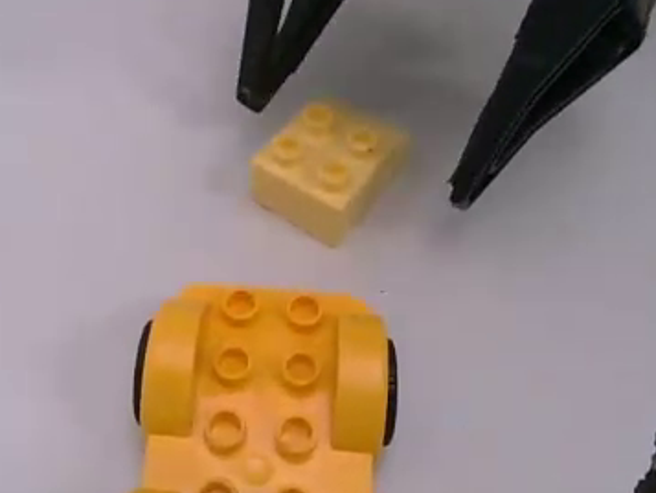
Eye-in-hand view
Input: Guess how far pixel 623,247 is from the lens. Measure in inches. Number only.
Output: 9.0
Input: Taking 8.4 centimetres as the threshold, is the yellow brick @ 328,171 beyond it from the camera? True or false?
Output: true
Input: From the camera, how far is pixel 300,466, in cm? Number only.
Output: 16.0
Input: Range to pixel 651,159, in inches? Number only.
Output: 10.0
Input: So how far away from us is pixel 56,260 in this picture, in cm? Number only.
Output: 20.7
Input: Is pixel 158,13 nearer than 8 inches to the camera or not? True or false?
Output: false
